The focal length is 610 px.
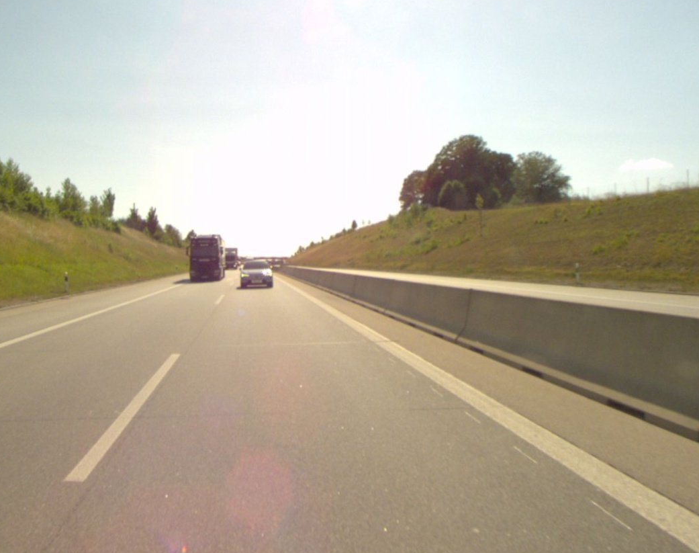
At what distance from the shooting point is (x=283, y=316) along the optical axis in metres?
17.3

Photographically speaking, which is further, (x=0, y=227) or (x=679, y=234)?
(x=679, y=234)

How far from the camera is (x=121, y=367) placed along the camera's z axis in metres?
9.39

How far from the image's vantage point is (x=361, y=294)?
21.7 m

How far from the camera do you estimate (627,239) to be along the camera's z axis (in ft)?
136

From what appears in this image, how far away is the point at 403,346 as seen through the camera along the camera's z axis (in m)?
11.7

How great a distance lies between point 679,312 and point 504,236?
4664cm

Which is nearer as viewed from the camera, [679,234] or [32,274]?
[32,274]

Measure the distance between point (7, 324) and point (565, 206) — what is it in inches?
2244

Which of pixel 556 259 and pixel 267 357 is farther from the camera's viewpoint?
pixel 556 259

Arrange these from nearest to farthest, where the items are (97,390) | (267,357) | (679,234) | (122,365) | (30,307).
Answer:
(97,390)
(122,365)
(267,357)
(30,307)
(679,234)

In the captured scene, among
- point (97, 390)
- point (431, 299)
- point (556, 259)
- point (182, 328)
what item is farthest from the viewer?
point (556, 259)

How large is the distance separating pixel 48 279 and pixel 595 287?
2866 centimetres

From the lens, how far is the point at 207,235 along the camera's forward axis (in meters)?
48.9

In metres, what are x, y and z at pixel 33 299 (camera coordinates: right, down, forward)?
(-14.15, 1.02, 25.19)

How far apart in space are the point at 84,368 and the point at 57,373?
46 centimetres

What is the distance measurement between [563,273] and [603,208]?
690 inches

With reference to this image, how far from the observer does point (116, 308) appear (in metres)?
21.1

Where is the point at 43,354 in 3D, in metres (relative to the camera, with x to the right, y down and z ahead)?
(-5.83, 1.47, 10.73)

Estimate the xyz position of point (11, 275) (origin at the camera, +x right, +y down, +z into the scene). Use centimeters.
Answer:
(-1697, -3, 2800)

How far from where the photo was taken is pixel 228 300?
81.2 feet

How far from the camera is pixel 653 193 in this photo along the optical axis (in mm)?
54302

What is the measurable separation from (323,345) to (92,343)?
4.98m
